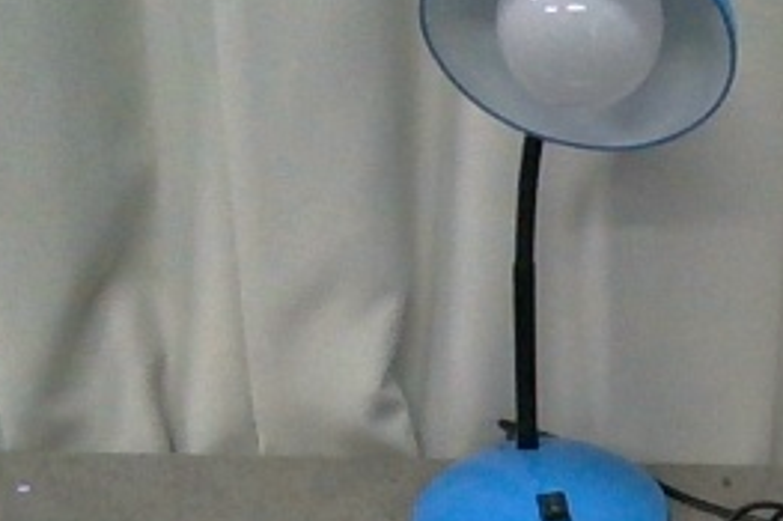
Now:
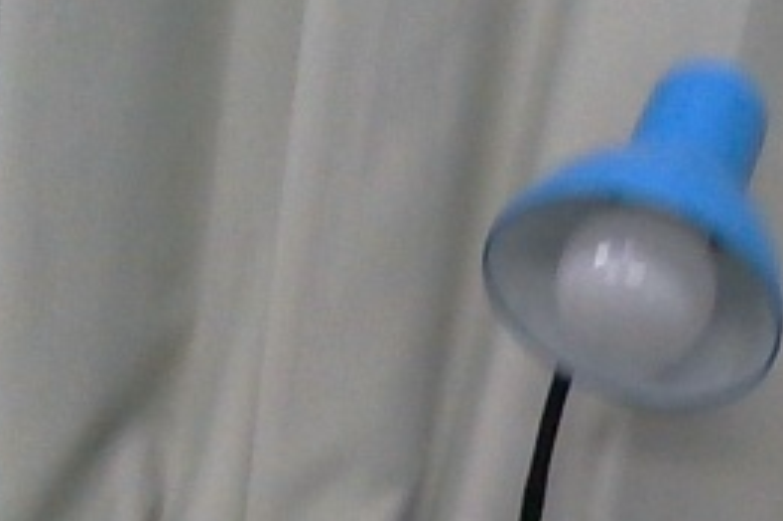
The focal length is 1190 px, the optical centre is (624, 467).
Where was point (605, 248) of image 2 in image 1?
out of view
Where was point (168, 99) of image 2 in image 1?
out of view
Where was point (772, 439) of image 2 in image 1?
[755, 184]
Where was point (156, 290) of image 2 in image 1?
[110, 135]
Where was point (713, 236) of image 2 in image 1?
out of view
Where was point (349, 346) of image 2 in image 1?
[314, 157]
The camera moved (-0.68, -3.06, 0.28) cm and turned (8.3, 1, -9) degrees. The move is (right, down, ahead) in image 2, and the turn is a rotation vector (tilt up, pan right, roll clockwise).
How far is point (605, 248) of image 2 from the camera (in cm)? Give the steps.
Match in image 1: out of view, so can't triangulate
Estimated depth: about 41.7 cm
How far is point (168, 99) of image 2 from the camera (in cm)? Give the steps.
Match in image 1: out of view, so can't triangulate
Estimated depth: about 60.9 cm
